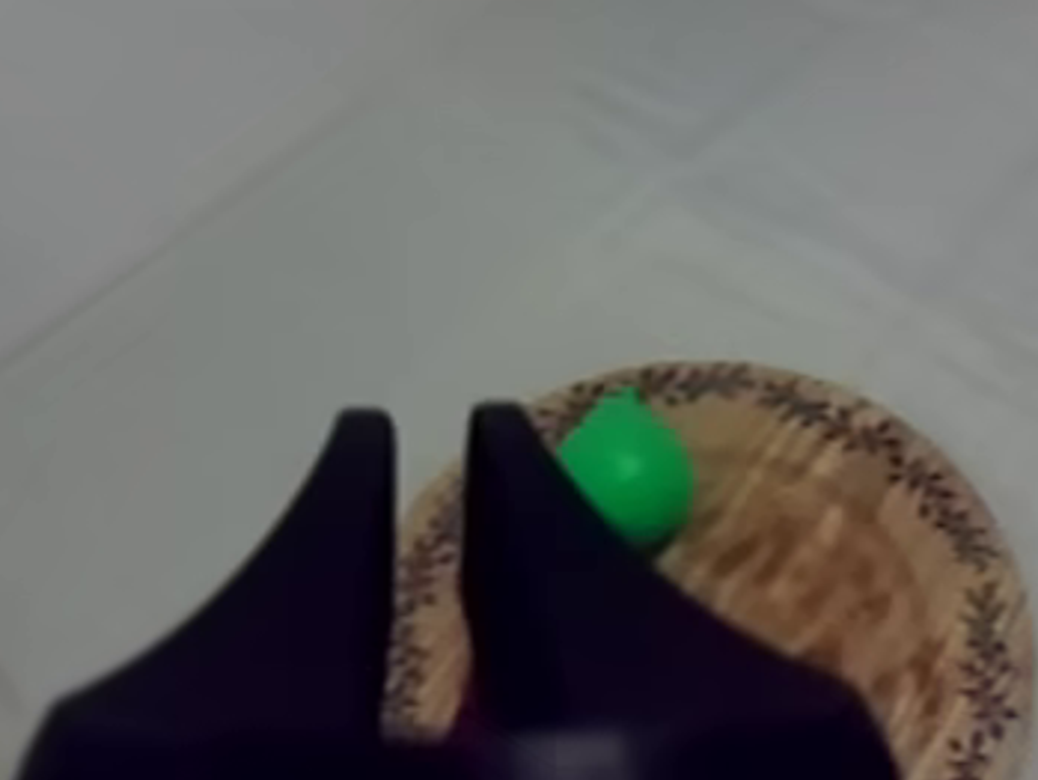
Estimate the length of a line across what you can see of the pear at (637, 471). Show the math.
Actual size ≈ 7.8 cm
Edge pixels: (579, 413), (689, 523)
Size in pixels = sqrt((689 - 579)^2 + (523 - 413)^2) = 156 px
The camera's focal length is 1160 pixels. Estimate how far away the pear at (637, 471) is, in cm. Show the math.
Depth = focal length * actual size / size in pixels = 1160 * 7.8 / 156 = 58.0 cm
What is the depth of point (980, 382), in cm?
58.8
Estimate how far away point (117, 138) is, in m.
0.744
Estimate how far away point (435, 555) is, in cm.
58.3
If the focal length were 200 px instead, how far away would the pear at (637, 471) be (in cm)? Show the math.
Depth = focal length * actual size / size in pixels = 200 * 7.8 / 156 = 10.0 cm
